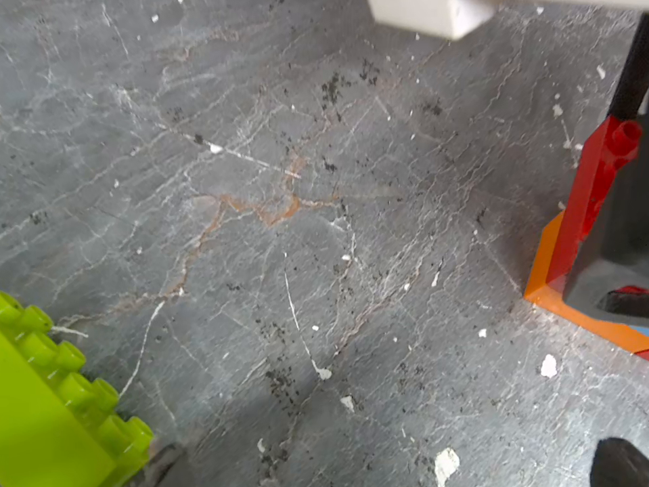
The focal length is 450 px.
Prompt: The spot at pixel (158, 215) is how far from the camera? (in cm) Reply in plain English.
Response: The spot at pixel (158, 215) has a depth from the camera of 18 cm.

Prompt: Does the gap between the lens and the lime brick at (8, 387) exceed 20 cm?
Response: No.

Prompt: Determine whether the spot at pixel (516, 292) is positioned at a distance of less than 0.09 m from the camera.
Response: No.

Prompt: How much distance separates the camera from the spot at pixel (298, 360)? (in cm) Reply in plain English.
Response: The range from the camera to the spot at pixel (298, 360) is 17 cm.

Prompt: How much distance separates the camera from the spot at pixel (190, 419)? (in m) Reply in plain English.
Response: Measured from the camera, the spot at pixel (190, 419) is 0.16 m away.

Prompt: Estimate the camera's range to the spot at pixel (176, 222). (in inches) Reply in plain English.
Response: The spot at pixel (176, 222) has a depth from the camera of 7 in.

